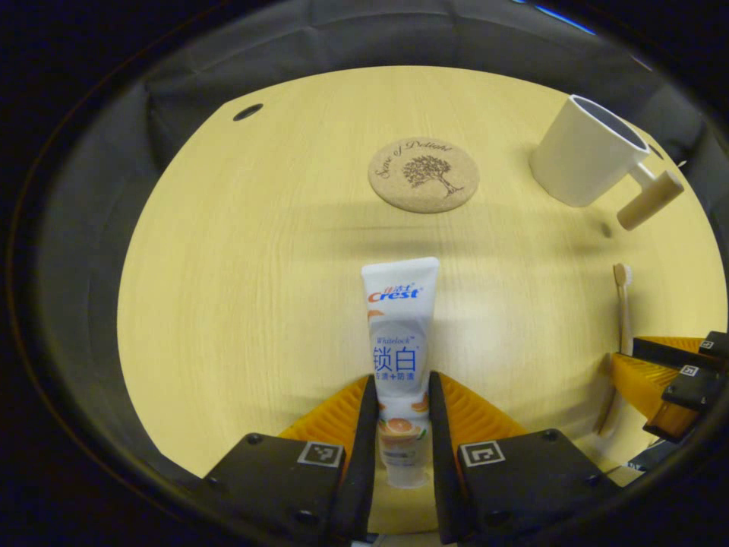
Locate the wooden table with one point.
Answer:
[244, 281]

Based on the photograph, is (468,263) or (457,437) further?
(468,263)

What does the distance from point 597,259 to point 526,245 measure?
0.288ft

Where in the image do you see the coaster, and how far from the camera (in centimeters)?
[423, 174], 19.5 centimeters

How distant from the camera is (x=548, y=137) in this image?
0.138 meters

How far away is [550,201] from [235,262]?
307mm

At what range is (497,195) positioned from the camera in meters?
0.183

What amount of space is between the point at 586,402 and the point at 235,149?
525 millimetres

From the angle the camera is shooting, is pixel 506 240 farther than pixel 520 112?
No

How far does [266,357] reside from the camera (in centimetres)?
16.8

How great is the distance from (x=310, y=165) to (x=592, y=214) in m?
0.307

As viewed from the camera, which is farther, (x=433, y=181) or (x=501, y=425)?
(x=433, y=181)

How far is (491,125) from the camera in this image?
0.216m

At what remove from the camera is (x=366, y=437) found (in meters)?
0.078

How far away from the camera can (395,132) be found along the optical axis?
0.738 feet

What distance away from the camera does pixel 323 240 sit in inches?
7.54

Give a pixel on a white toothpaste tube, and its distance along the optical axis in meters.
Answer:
(401, 334), 0.116 meters

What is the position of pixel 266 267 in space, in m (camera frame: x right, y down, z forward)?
(-0.083, -0.005, 0.192)

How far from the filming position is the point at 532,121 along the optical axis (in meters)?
0.214

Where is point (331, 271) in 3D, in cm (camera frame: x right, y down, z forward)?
(-2.5, -0.2, 18.2)
